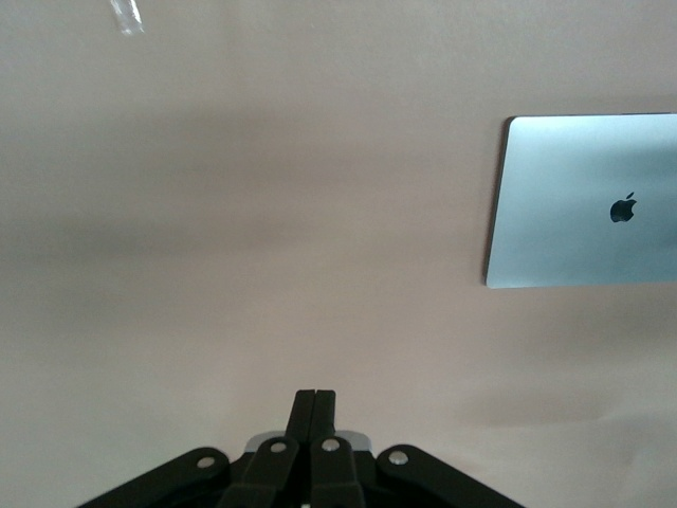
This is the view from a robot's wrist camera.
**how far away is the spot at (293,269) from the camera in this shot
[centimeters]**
50.6 cm.

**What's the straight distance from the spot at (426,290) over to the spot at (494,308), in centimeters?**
10.0 cm.

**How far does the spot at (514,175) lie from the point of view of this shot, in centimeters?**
46.1 cm.

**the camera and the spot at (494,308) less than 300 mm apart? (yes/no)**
No.

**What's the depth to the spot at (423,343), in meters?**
0.567 m.

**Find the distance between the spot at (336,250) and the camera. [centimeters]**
49.8 cm.

